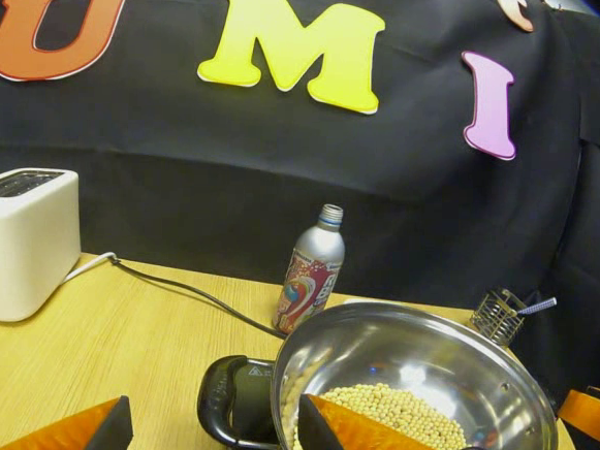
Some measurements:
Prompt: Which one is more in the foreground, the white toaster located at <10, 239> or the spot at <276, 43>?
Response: the white toaster located at <10, 239>

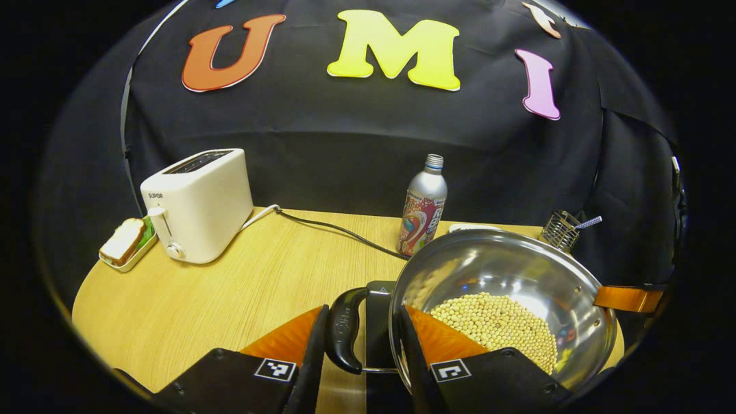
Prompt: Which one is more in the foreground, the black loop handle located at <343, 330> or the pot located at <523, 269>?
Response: the black loop handle

